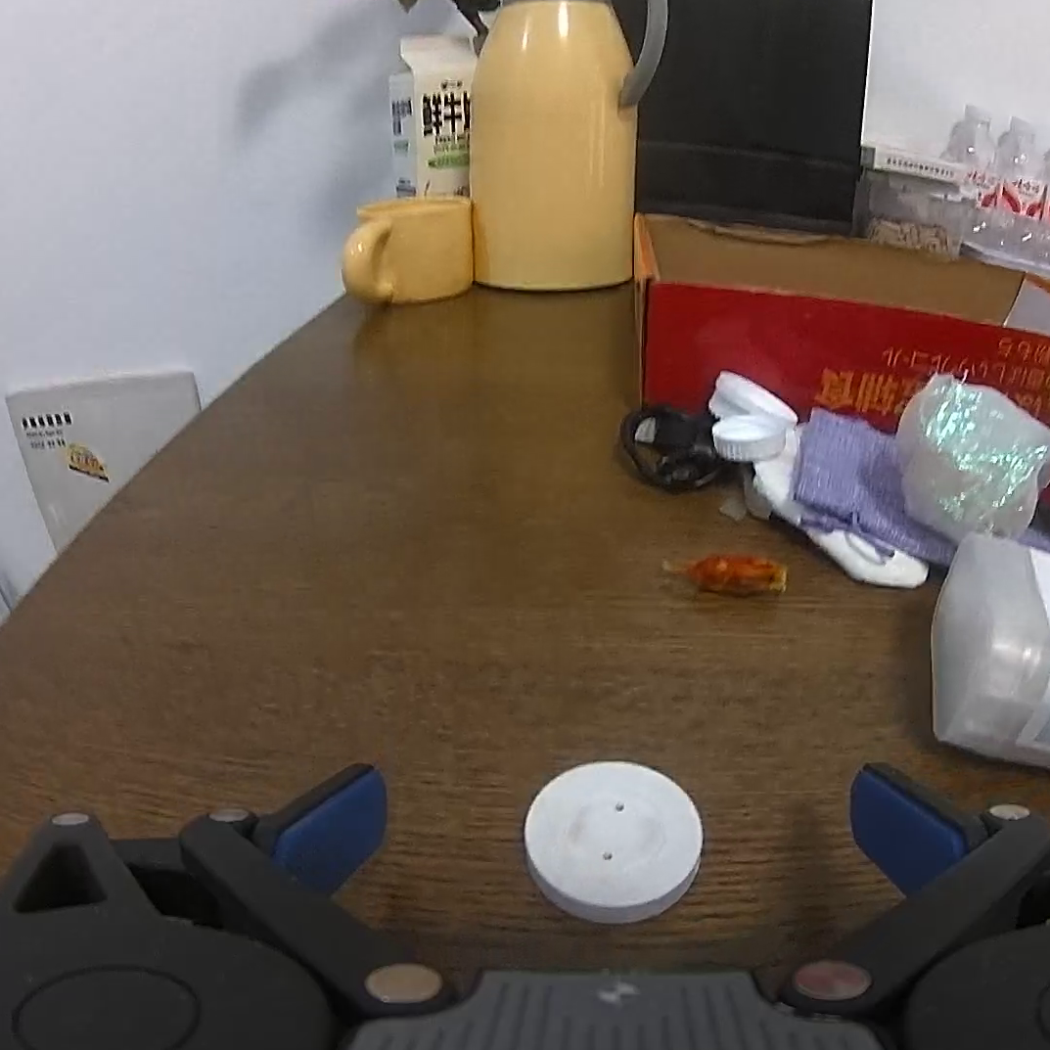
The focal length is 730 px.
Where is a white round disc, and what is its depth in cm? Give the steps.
Location: (611, 831)
Endpoints: (525, 843), (702, 843)
Apparent span = 702 - 525 = 177 px
True span ≈ 4.0 cm
Depth = focal length × true span / apparent span = 730 × 4.0 / 177 = 16.5 cm
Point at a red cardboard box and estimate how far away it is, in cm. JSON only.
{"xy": [833, 322], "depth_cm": 32.2}
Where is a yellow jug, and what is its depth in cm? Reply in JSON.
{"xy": [556, 84], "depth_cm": 45.9}
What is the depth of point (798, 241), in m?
0.502
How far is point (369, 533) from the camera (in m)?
0.270
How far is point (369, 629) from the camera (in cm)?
22.6
